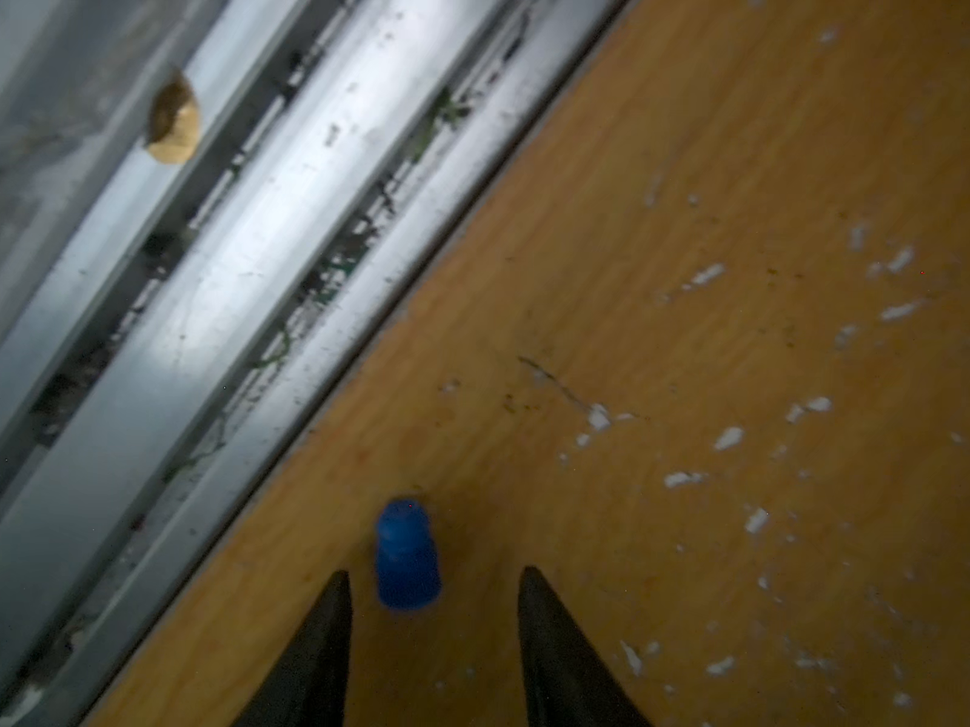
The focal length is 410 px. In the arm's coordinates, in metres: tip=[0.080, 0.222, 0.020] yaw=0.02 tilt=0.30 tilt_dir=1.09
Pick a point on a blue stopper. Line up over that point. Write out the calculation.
Blue stopper: pixel (407, 579)
Going straight down, the gripper lands at: (422, 566)
Error right in the picture ≈ -0.004 m
Error up in the picture ≈ -0.002 m
Picture right, in the arm's axes = (cos(yaw), sin(yaw)) = (cos(0.02), sin(0.02)) = (1.000, 0.020)
Picture up, in the arm's axes = (-sin(yaw), cos(yaw)) = (-0.020, 1.000)
Move = error right × picture right + error up × picture up = -0.004 × (1.000, 0.020) + (-0.002) × (-0.020, 1.000) = (-0.004, -0.002) m
New position = tip + move = (0.080, 0.222) + (-0.004, -0.002) = (0.076, 0.220) m
Distance to move = √((-0.004)² + (-0.002)²) = 0.004 m
Lined up to begin with (within 0.02 m)? 0.004 < 0.02, so yes
